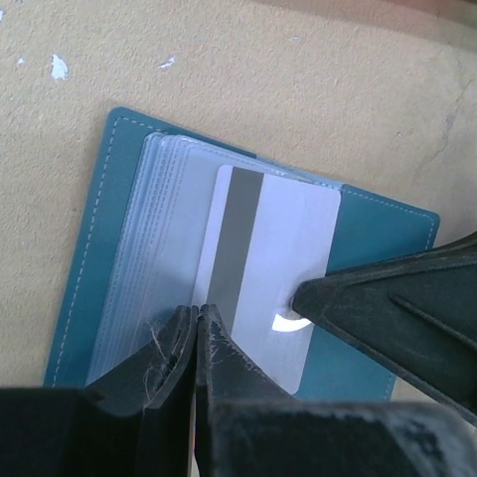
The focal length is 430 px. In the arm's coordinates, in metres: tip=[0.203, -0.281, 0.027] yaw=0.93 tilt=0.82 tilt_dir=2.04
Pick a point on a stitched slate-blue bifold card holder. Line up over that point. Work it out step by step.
Stitched slate-blue bifold card holder: at (215, 226)
Where the gripper would land: (178, 302)
Error right in the picture ≈ 0.009 m
Error up in the picture ≈ 0.030 m
Picture right, in the arm's axes = (cos(yaw), sin(yaw)) = (cos(0.93), sin(0.93)) = (0.598, 0.802)
Picture up, in the arm's axes = (-sin(yaw), cos(yaw)) = (-0.802, 0.598)
Move = error right × picture right + error up × picture up = 0.009 × (0.598, 0.802) + 0.030 × (-0.802, 0.598) = (-0.019, 0.025) m
Target = tip + move = (0.203, -0.281) + (-0.019, 0.025) = (0.184, -0.256) m
Distance to move = √((-0.019)² + 0.025²) = 0.031 m
Lined up before moving (within 0.02 m)? 0.031 ≥ 0.02, so no
